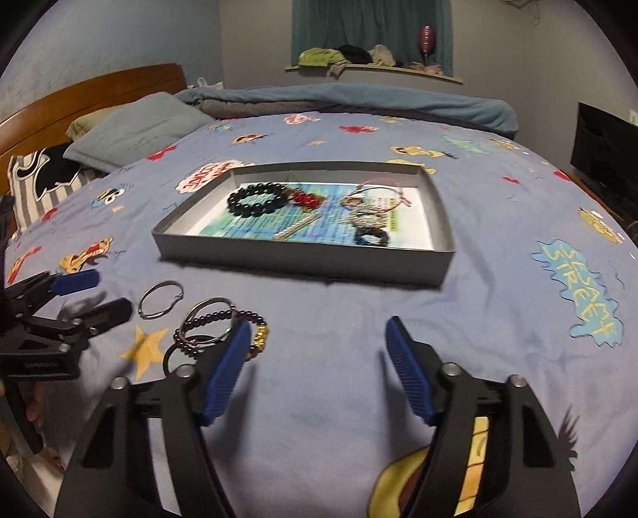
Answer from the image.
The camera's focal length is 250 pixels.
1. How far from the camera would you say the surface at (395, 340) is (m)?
0.10 meters
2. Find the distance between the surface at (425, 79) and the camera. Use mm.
1581 millimeters
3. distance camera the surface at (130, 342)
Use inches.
6 inches
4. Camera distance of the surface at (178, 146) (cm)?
67 centimeters
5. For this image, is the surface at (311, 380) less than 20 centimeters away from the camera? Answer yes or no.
yes
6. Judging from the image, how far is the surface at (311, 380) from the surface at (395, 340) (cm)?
6 centimeters
